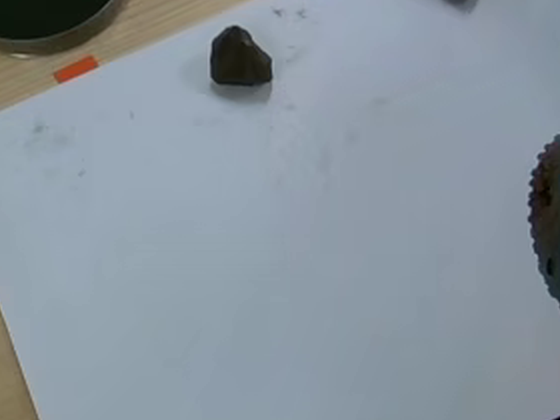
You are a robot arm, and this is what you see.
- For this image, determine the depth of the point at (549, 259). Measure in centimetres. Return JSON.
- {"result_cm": 11.5}
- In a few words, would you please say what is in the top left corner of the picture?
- A dark, round object with a rim
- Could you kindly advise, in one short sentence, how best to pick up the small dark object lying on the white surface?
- Grip it gently but firmly across its opposite sides, as its shape is irregular.
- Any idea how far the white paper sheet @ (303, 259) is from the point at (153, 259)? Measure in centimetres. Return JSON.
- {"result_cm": 5.9}
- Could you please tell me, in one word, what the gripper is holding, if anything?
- Nothing
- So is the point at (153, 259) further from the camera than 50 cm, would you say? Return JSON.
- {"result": false}
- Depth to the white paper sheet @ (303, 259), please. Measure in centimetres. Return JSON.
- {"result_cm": 31.4}
